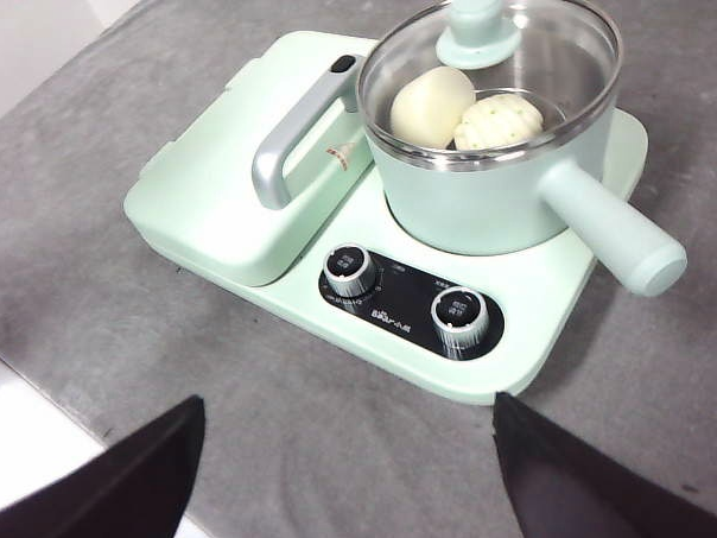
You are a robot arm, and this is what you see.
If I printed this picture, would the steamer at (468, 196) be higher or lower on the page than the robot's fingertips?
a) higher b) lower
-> a
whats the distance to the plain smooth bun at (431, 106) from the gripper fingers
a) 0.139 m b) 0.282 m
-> b
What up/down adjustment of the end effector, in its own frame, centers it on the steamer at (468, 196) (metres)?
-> up 0.006 m
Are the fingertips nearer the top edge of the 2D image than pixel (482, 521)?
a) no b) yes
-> b
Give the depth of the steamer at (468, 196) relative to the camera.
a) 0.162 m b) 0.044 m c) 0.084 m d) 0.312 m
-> d
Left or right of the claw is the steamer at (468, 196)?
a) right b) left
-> a
